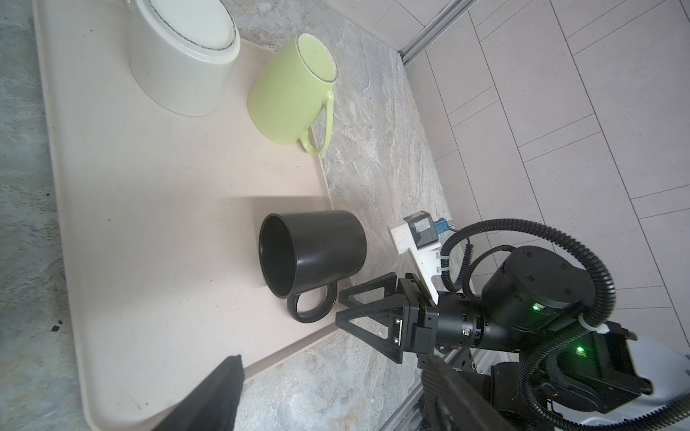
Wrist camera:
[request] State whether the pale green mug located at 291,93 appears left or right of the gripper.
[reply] Left
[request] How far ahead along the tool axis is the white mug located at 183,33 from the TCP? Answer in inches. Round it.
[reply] Approx. 7 inches
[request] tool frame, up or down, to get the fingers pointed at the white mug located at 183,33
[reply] Up
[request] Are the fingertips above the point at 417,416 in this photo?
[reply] Yes
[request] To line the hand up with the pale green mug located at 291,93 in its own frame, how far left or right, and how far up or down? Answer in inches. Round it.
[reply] Left 2 inches, then up 4 inches
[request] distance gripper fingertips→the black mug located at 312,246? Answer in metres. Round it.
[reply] Approx. 0.15 metres
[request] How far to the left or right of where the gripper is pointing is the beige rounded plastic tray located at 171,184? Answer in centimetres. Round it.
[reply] Left 16 centimetres
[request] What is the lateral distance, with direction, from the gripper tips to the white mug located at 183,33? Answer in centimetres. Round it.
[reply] Left 12 centimetres
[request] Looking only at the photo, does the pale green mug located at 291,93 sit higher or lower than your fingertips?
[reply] Higher
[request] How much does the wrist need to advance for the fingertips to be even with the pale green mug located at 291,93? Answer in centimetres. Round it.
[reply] Approx. 25 centimetres
